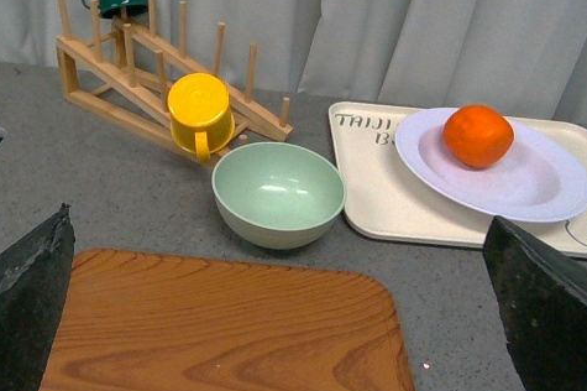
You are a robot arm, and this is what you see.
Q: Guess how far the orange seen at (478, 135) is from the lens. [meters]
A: 0.592 m
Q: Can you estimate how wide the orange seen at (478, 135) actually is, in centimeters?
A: 7.8 cm
